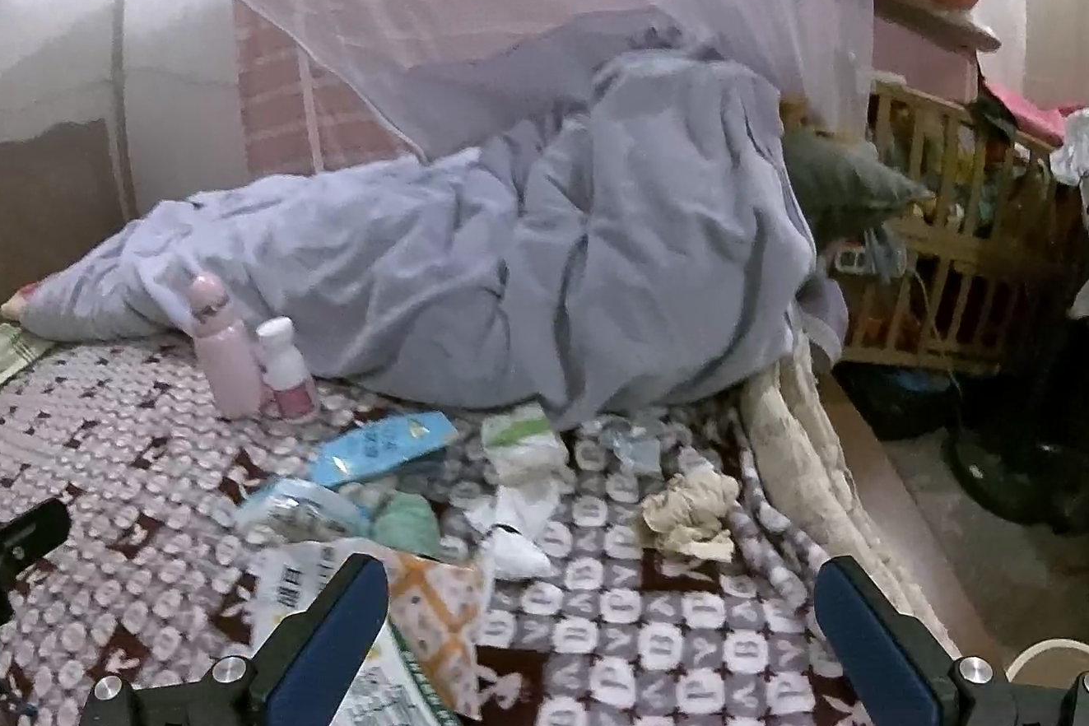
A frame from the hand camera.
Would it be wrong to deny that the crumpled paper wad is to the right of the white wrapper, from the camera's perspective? yes
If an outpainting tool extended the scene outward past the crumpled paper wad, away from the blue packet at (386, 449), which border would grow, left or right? right
